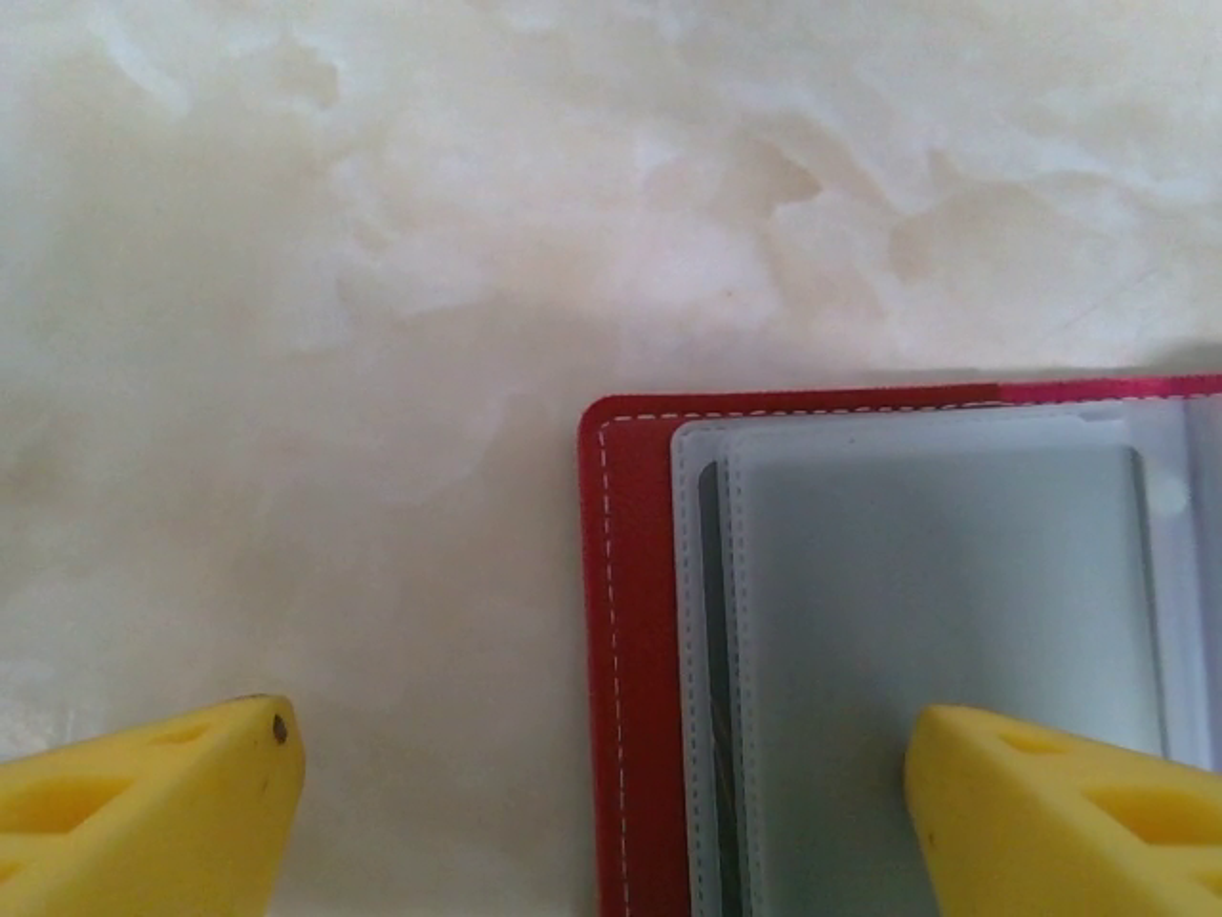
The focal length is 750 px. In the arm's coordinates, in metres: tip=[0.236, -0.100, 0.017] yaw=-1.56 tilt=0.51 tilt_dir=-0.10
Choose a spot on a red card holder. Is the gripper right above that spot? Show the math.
Red card holder: pixel (625, 434)
Where the gripper would land: (601, 721)
Gap right in the image ≈ 0.003 m
Gap up in the image ≈ 0.039 m
Image right, in the arm's axes = (cos(yaw), sin(yaw)) = (cos(-1.56), sin(-1.56)) = (0.011, -1.000)
Image up, in the arm's axes = (-sin(yaw), cos(yaw)) = (1.000, 0.011)
Move = gap right * image right + gap up * image up = 0.003 * (0.011, -1.000) + 0.039 * (1.000, 0.011) = (0.039, -0.003) m
Goal = tip + move = (0.236, -0.100) + (0.039, -0.003) = (0.275, -0.103) m
Length of the move = sqrt(0.039^2 + (-0.003)^2) = 0.039 m
Lined up (within 0.02 m)? 0.039 >= 0.02, so no
